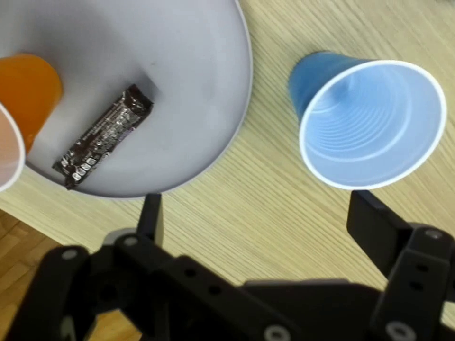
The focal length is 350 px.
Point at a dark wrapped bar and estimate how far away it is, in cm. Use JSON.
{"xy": [104, 138], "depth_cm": 32.9}
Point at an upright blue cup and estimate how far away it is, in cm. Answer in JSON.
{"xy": [372, 122], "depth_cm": 28.4}
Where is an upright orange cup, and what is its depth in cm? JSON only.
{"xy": [27, 90], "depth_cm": 26.2}
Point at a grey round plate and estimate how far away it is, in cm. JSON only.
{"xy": [188, 104], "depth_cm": 33.9}
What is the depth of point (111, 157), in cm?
36.9
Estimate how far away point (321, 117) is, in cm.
33.2
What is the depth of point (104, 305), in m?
0.106
